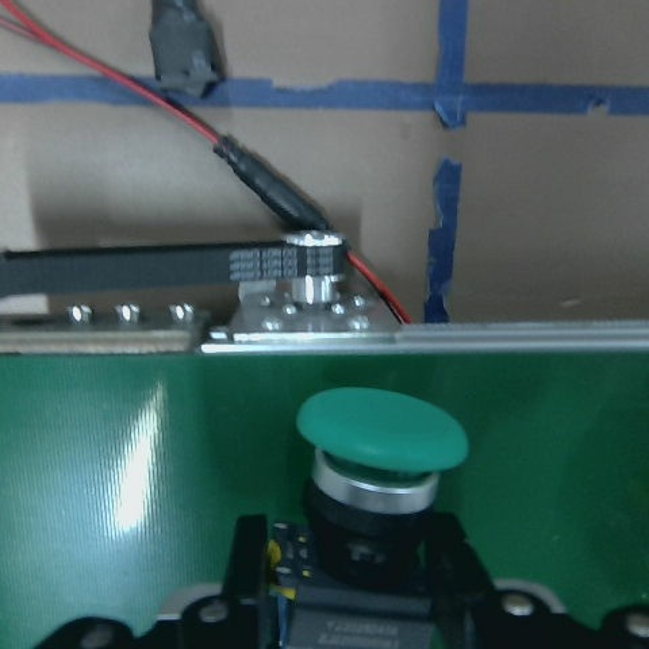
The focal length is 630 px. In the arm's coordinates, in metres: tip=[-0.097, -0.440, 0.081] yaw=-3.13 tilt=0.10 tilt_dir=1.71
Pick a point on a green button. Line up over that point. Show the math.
Green button: pixel (377, 429)
Spot straight below the gripper: (344, 551)
Offset right in the image: about 0.007 m
Offset up in the image: about 0.037 m
Image right, in the arm's axes = (cos(yaw), sin(yaw)) = (cos(-3.13), sin(-3.13)) = (-1.000, -0.012)
Image up, in the arm's axes = (-sin(yaw), cos(yaw)) = (0.012, -1.000)
Move = offset right * image right + offset up * image up = 0.007 * (-1.000, -0.012) + 0.037 * (0.012, -1.000) = (-0.007, -0.037) m
Target = tip + move = (-0.097, -0.440) + (-0.007, -0.037) = (-0.104, -0.477) m
Distance to move = sqrt((-0.007)^2 + (-0.037)^2) = 0.038 m
Lined up to begin with (within 0.02 m)? 0.038 >= 0.02, so no
